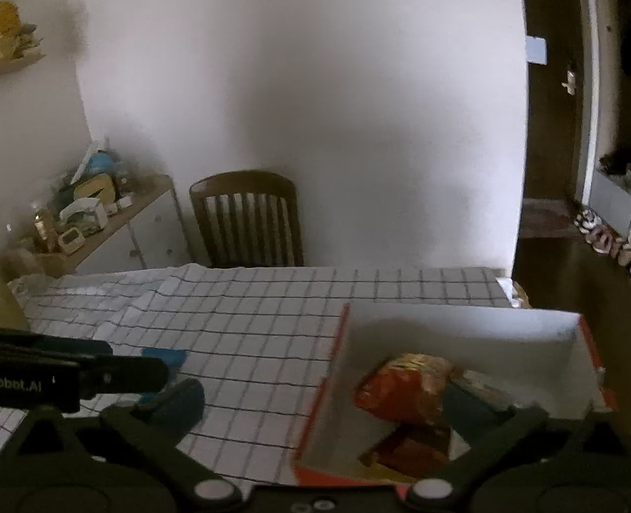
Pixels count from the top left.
Question: how far away is the spot at column 292, row 78 from the camera in this shot
[A] 180 cm
[B] 109 cm
Answer: B

Question: how far away is the spot at column 598, row 192 from the camera in this shot
[A] 369 cm
[B] 127 cm
[C] 216 cm
Answer: C

Question: how far away is the spot at column 593, row 360 from the camera in this shot
[A] 17 cm
[B] 10 cm
[C] 46 cm
[D] 28 cm
Answer: D

Question: how far away is the spot at column 368, row 66 from the camera in this shot
[A] 104 cm
[B] 195 cm
Answer: A

Question: how far away is the spot at column 591, row 188 from the camera in this shot
[A] 226 cm
[B] 442 cm
Answer: A

Question: how far away is the spot at column 300, row 305 from the camera in this shot
[A] 60 cm
[B] 97 cm
Answer: A

